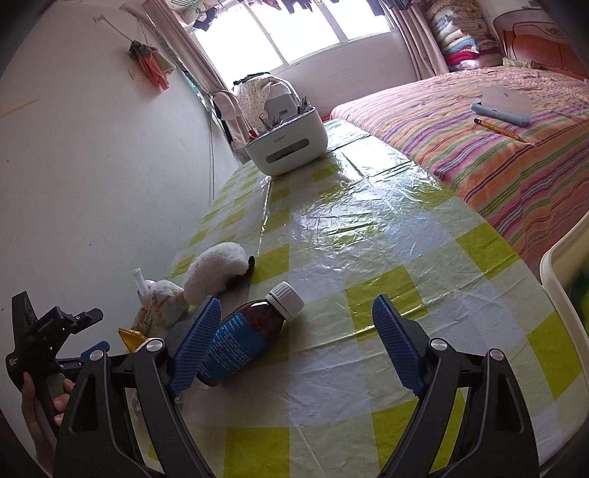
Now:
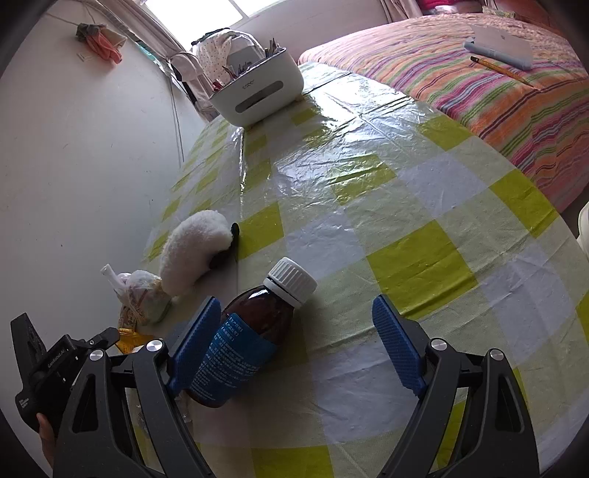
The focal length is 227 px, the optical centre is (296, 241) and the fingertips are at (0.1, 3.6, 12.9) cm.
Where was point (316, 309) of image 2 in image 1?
[301, 323]
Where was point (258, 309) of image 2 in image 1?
[257, 315]
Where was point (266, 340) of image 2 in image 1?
[260, 337]
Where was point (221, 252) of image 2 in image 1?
[237, 276]
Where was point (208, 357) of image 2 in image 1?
[213, 341]
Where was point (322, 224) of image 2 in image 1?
[319, 264]
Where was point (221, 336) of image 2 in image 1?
[227, 327]
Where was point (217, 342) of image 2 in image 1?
[223, 331]
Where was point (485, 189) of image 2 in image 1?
[451, 241]
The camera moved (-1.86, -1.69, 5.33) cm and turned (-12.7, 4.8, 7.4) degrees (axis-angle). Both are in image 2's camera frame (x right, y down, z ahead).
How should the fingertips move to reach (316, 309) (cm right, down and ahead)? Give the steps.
Same point in image 1: (301, 323)
Lens distortion: small
With the camera's turn undone = (301, 323) rotated by (12.7, -4.8, -7.4) degrees = (289, 270)
Shift in y = 270 - 309 = -39 px
Pixels from centre = 270 - 241 = 29 px
Depth = (focal length · move down - pixels from centre · move ahead) / shift = (227 · (-1.69) - 29 · 5.33) / (-39) = (-383.63 - 154.57) / (-39) = -538.2 / (-39) = 13.8 cm
Right of the camera ≈ 1.3 cm
Down from the camera ≈ 4.3 cm
Offset = (right, down, depth) - fingertips = (1.3, 4.3, 13.8) - (0.1, 3.6, 12.9) = (1.2, 0.7, 0.9) cm
Between the fingers? maybe
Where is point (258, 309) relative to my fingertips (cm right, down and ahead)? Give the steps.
Same point in image 1: (257, 315)
Lens distortion: small
With the camera's turn undone = (257, 315) rotated by (12.7, -4.8, -7.4) degrees = (246, 269)
Shift in y = 269 - 309 = -40 px
Pixels from centre = 269 - 241 = 28 px
Depth = (focal length · move down - pixels from centre · move ahead) / shift = (227 · (-1.69) - 28 · 5.33) / (-40) = (-383.63 - 149.24) / (-40) = -532.87 / (-40) = 13.3 cm
Right of the camera ≈ -2.3 cm
Down from the camera ≈ 4.2 cm
Offset = (right, down, depth) - fingertips = (-2.3, 4.2, 13.3) - (0.1, 3.6, 12.9) = (-2.4, 0.6, 0.4) cm
Between the fingers? maybe
